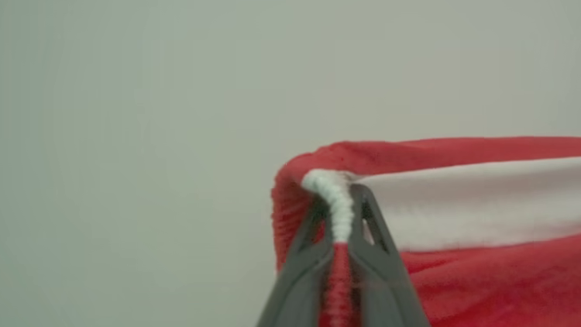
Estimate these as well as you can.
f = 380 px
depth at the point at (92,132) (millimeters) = 324
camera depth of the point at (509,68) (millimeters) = 387
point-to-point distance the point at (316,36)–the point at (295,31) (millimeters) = 20
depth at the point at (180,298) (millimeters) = 365
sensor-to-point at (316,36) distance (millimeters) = 359
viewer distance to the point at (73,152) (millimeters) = 322
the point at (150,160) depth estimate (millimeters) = 345
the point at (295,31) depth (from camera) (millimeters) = 355
